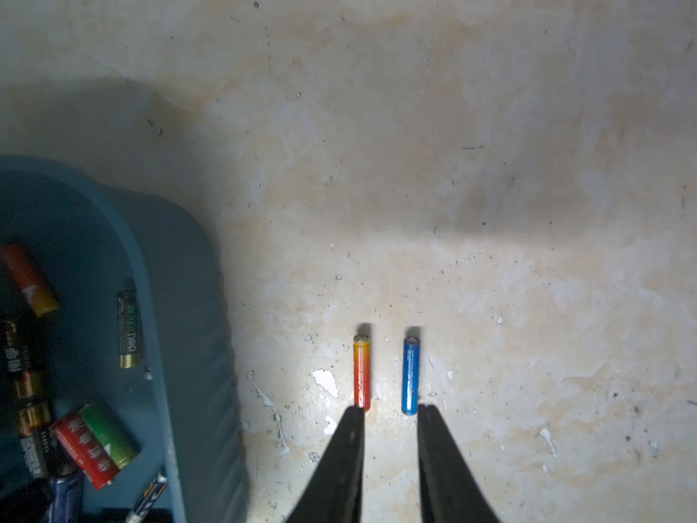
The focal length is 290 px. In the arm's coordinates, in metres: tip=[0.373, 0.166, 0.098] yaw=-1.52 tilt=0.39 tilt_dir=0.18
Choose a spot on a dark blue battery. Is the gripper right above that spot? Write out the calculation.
Dark blue battery: at (71, 496)
Where the gripper would land: (385, 334)
Error right in the picture ~ -0.200 m
Error up in the picture ~ -0.100 m
Picture right, in the arm's axes = (cos(yaw), sin(yaw)) = (cos(-1.52), sin(-1.52)) = (0.051, -0.999)
Picture up, in the arm's axes = (-sin(yaw), cos(yaw)) = (0.999, 0.051)
Move = error right * picture right + error up * picture up = -0.200 * (0.051, -0.999) + (-0.100) * (0.999, 0.051) = (-0.110, 0.195) m
Target = tip + move = (0.373, 0.166) + (-0.110, 0.195) = (0.263, 0.361) m
Distance to move = sqrt((-0.110)**2 + 0.195**2) = 0.224 m
Lined up (within 0.02 m)? 0.224 >= 0.02, so no
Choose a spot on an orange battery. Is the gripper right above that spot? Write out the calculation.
Orange battery: at (45, 303)
Where the gripper would land: (385, 334)
Error right in the picture ~ -0.204 m
Error up in the picture ~ 0.016 m
Picture right, in the arm's axes = (cos(yaw), sin(yaw)) = (cos(-1.52), sin(-1.52)) = (0.051, -0.999)
Picture up, in the arm's axes = (-sin(yaw), cos(yaw)) = (0.999, 0.051)
Move = error right * picture right + error up * picture up = -0.204 * (0.051, -0.999) + 0.016 * (0.999, 0.051) = (0.006, 0.205) m
Target = tip + move = (0.373, 0.166) + (0.006, 0.205) = (0.379, 0.371) m
Distance to move = sqrt(0.006**2 + 0.205**2) = 0.205 m
Lined up (within 0.02 m)? 0.205 >= 0.02, so no
